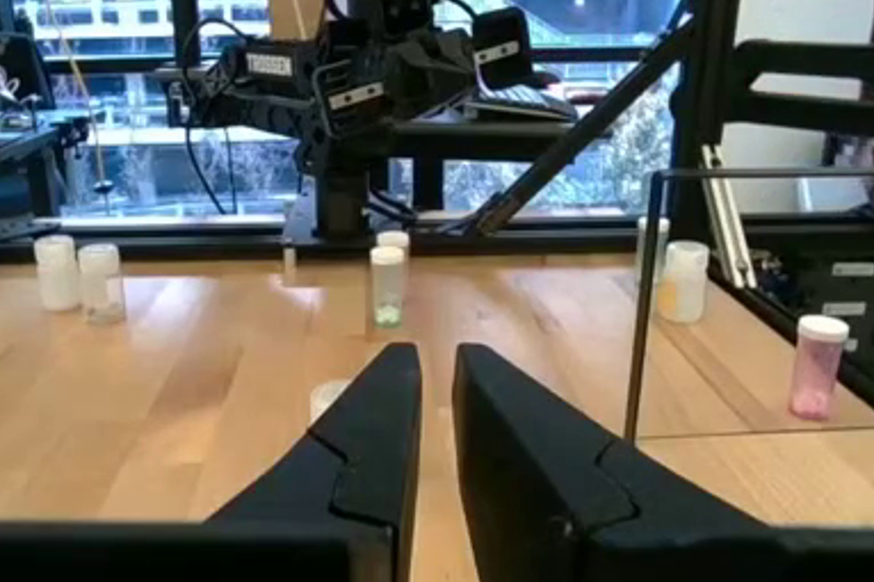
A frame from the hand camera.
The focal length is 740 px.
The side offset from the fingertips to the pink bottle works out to 26.7 centimeters to the right.
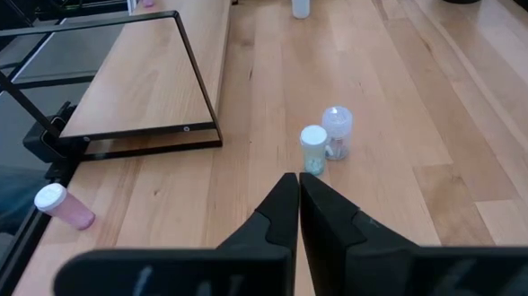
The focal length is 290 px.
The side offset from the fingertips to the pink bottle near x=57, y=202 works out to 22.7 centimeters to the left.
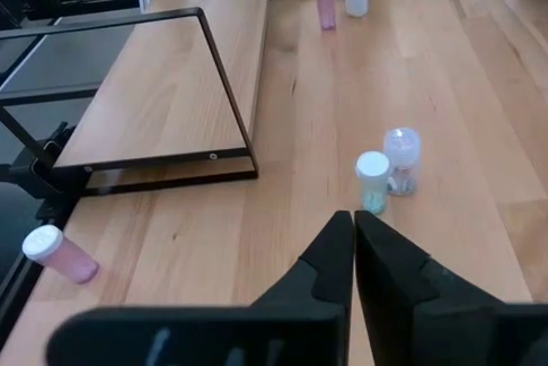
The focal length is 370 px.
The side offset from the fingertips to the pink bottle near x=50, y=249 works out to 22.7 centimeters to the left.
